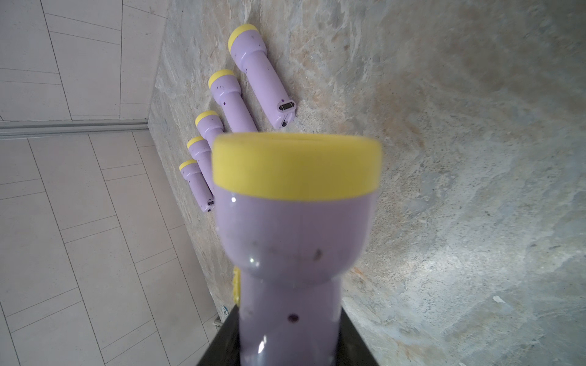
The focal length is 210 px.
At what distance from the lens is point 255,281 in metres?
0.06

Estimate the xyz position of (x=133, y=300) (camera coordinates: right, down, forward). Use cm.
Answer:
(-47.3, 31.3, 64.6)

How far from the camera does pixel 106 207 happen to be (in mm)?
675

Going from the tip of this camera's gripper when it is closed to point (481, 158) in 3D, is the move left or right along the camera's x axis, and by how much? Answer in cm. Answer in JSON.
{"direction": "right", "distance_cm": 15.7}

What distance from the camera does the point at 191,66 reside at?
441 millimetres

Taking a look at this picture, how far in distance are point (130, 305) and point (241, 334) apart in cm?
78.9

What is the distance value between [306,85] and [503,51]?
0.569ft

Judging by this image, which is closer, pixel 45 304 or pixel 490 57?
pixel 490 57

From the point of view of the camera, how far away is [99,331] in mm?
582

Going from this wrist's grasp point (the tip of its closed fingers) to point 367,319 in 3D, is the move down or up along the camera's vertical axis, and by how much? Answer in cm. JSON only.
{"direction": "down", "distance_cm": 10.7}

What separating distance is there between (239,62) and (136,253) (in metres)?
0.69

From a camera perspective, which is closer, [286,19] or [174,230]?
[286,19]

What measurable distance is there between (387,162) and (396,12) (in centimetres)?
12.2

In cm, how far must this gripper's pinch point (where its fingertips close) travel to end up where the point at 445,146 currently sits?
18.5

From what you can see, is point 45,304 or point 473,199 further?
point 45,304

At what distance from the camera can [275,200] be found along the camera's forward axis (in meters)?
0.05

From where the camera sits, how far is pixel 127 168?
2.448ft

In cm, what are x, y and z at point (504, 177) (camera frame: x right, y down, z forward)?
(16.9, -1.2, 15.7)

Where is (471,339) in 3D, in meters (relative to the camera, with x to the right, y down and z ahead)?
(0.181, 0.130, 0.197)

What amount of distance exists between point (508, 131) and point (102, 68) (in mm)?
772

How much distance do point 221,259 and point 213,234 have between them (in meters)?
0.07

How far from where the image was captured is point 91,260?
617 millimetres

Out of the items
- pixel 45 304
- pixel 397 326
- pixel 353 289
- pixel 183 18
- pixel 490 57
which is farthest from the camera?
pixel 45 304

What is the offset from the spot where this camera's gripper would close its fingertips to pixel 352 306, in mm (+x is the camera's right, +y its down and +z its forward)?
(97, 98, 195)

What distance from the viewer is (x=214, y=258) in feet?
2.02

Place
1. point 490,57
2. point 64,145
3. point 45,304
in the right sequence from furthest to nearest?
point 64,145
point 45,304
point 490,57

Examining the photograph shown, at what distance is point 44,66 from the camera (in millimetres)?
465
